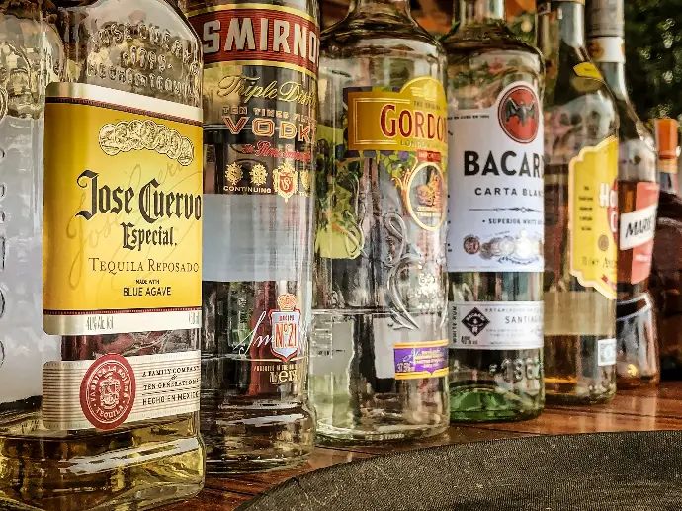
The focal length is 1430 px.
Regardless of how they appear in the image, the bigger of the bottle base at <375, 435> and the white label at <496, 185> is the white label.
Width-wise, the round red seal at <108, 391> comes in at 1.2 inches.
Comparing how far the bottle base at <375, 435> and the bottle cap at <667, 137> are from the camera, the nearer is the bottle base.
Between the white label at <496, 185> and the round red seal at <108, 391>, the greater distance from the camera belongs to the white label.
The straight-line distance between the bottle cap at <667, 137> and the bottle base at <375, 435> is 17.9 inches.
The estimate for the length of the bottle cap at <667, 137> is 1.2 inches.
